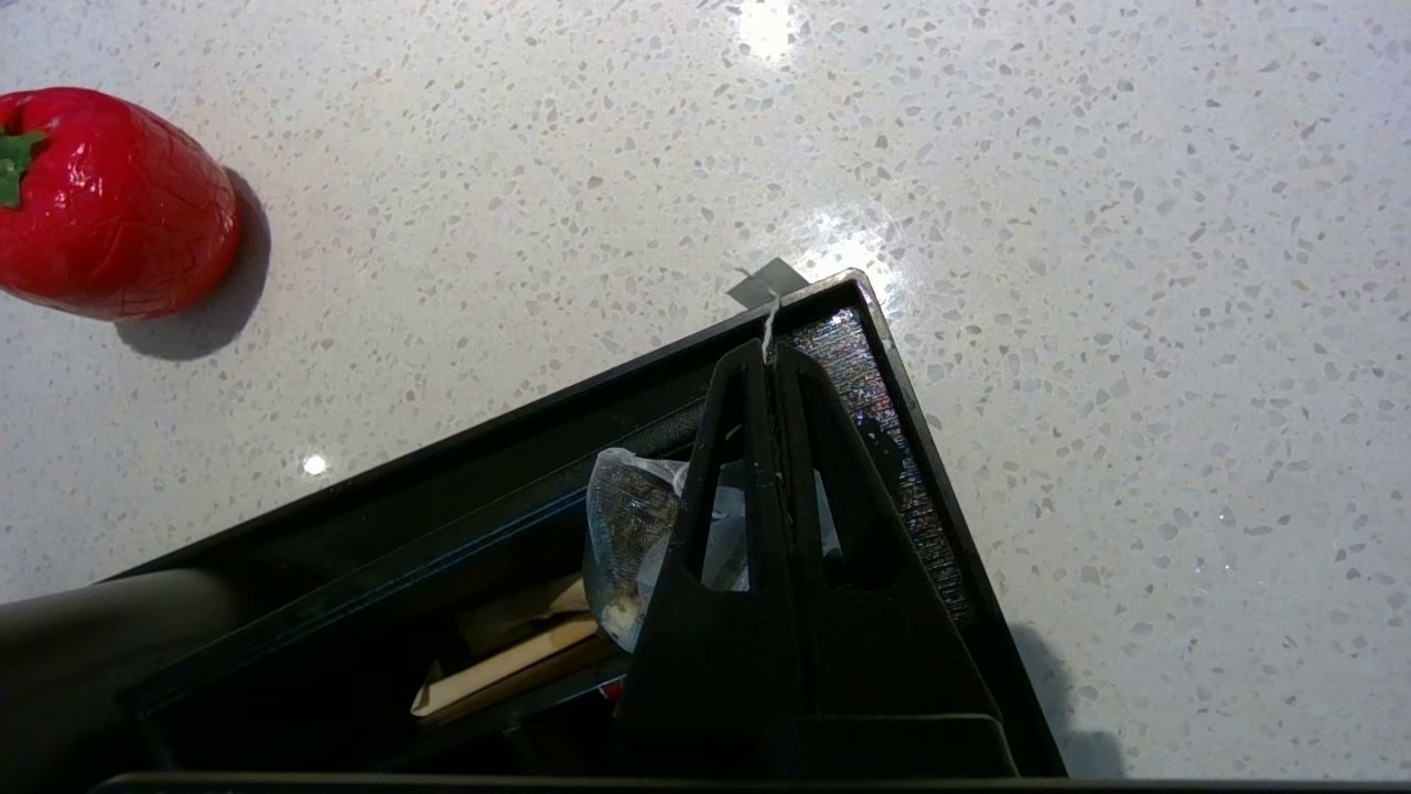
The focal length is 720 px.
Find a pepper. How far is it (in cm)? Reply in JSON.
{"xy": [111, 204], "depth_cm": 20.4}
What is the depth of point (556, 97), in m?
0.229
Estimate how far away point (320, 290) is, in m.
0.248
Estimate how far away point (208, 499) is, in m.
0.256
